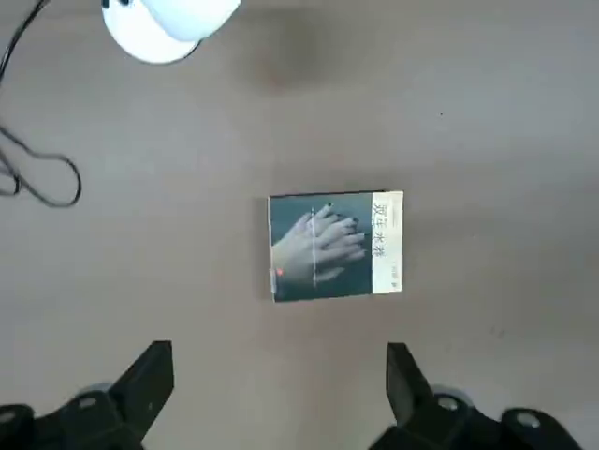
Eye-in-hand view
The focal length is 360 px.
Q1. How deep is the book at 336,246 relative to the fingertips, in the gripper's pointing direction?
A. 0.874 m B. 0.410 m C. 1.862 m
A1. B

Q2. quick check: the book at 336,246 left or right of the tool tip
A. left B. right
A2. B

